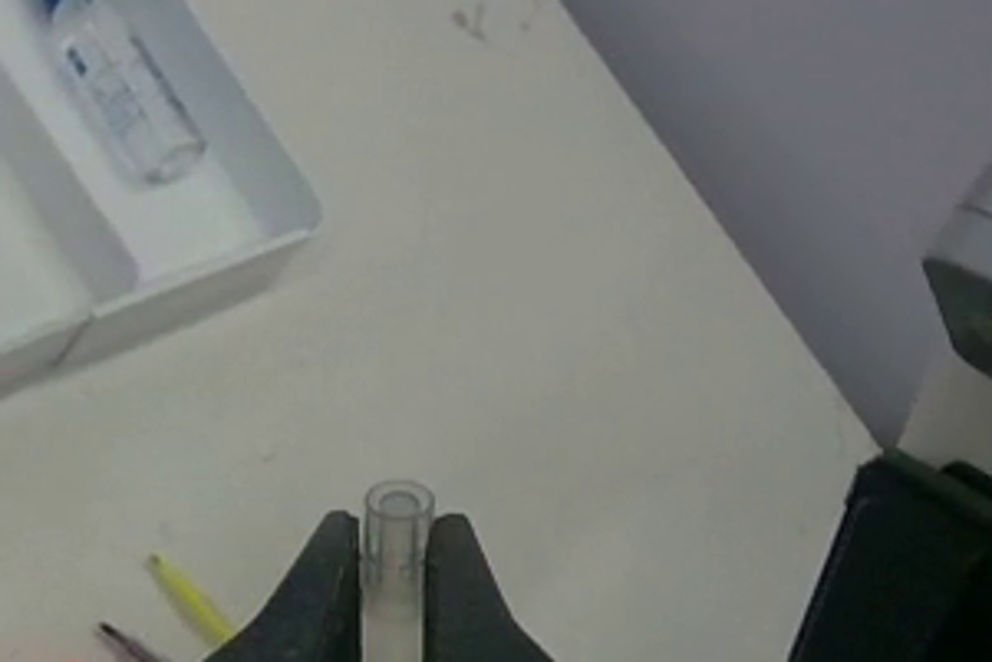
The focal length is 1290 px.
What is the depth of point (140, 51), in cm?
57.1
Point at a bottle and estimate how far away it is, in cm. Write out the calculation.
Position in the image: (100, 57)
Edge pixels: (65, 78), (134, 33)
Apparent span = sqrt((134 - 65)**2 + (78 - 33)**2) = 82 px
Actual span ~ 3.7 cm
Depth = focal length * actual span / apparent span = 1290 * 3.7 / 82 = 58.2 cm
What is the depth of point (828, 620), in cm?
22.0
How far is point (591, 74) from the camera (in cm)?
82.1
